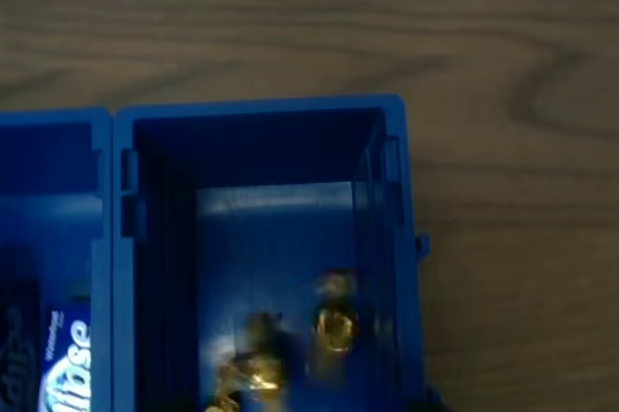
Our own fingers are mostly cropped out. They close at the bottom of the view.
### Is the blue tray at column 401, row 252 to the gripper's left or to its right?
right

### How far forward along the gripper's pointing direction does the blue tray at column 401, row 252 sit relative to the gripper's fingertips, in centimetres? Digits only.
5.8

